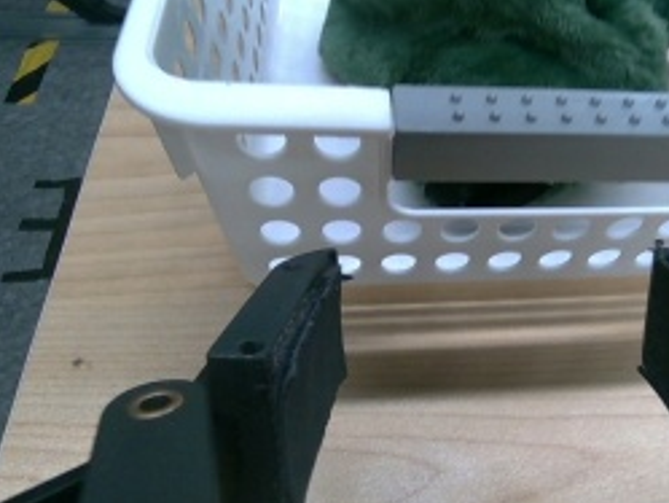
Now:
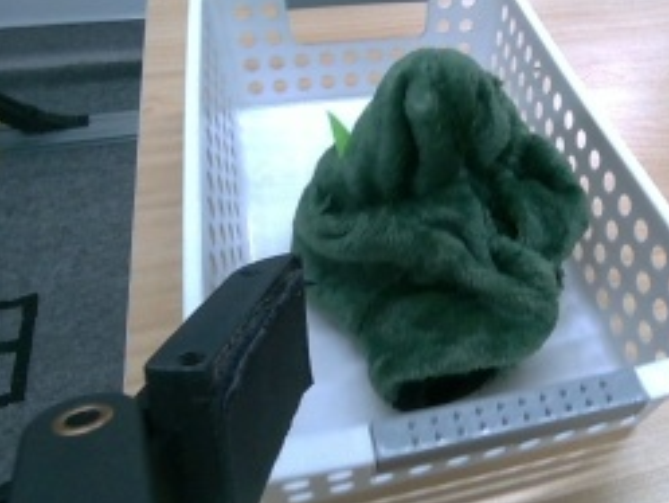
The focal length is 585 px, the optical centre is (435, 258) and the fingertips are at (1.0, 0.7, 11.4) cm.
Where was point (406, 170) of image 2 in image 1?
out of view
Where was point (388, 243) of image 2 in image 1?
out of view
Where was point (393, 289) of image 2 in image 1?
[448, 42]
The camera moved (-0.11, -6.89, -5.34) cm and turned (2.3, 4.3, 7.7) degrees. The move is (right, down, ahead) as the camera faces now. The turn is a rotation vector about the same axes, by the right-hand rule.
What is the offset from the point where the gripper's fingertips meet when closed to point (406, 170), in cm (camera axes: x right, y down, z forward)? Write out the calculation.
Match in image 1: out of view, so can't triangulate
Depth by eye ≈ 21.3 cm
Right of the camera = (x − centre x) × depth ÷ focal length = (406 − 435) × 21.3 ÷ 585 = -1.1 cm
Down from the camera = (y − centre y) × depth ÷ focal length = (170 − 258) × 21.3 ÷ 585 = -3.2 cm
Offset = (right, down, depth) − fingertips = (-1.1, -3.2, 21.3) − (1.0, 0.7, 11.4) = (-2.1, -3.9, 9.9) cm
Would closing now pinch that exact spot? no
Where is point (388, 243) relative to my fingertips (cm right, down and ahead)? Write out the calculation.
Match in image 1: out of view, so can't triangulate
Depth by eye ≈ 20.9 cm
Right of the camera = (x − centre x) × depth ÷ focal length = (388 − 435) × 20.9 ÷ 585 = -1.7 cm
Down from the camera = (y − centre y) × depth ÷ focal length = (243 − 258) × 20.9 ÷ 585 = -0.5 cm
Offset = (right, down, depth) − fingertips = (-1.7, -0.5, 20.9) − (1.0, 0.7, 11.4) = (-2.7, -1.2, 9.5) cm
Would closing now pinch that exact spot? no
